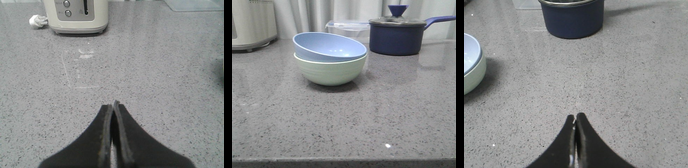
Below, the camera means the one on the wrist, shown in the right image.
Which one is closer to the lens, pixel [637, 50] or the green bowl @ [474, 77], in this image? The green bowl @ [474, 77] is closer to the camera.
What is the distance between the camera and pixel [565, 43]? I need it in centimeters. Roughly 42 cm from the viewpoint.
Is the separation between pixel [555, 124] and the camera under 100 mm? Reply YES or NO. NO
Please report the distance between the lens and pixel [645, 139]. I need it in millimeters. It's roughly 242 mm from the lens.
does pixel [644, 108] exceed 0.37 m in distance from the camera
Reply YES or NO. NO
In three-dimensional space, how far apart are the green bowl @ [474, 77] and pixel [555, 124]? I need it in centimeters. About 17 cm apart.
